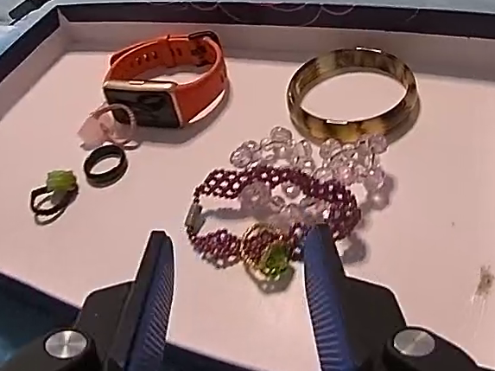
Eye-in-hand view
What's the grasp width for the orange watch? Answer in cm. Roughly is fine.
Probably around 6 centimeters.

